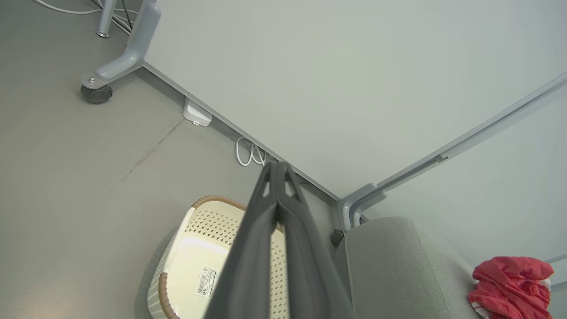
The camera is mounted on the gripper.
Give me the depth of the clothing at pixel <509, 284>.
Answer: I'd estimate 44 cm.
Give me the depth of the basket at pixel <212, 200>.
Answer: I'd estimate 45 cm.
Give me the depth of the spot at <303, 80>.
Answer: I'd estimate 65 cm.
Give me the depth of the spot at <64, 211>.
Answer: I'd estimate 39 cm.
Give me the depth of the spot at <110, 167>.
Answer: I'd estimate 49 cm.
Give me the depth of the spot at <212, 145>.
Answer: I'd estimate 75 cm.
